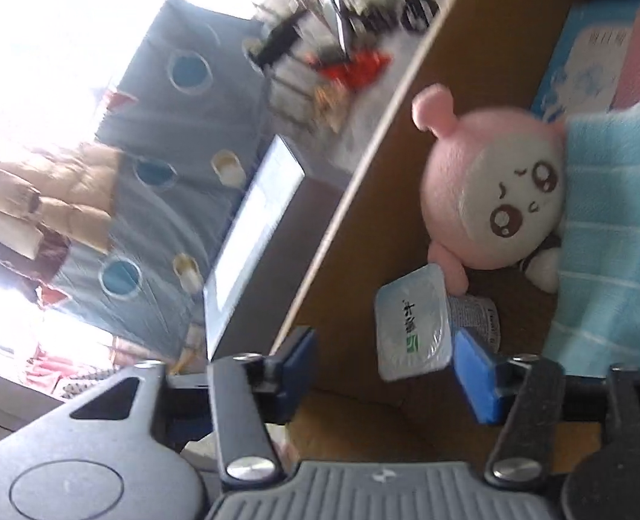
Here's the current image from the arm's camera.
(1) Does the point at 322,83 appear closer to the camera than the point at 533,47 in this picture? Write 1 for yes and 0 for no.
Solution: 0
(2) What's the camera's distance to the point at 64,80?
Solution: Around 201 centimetres.
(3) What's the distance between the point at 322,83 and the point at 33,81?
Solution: 157 centimetres or so.
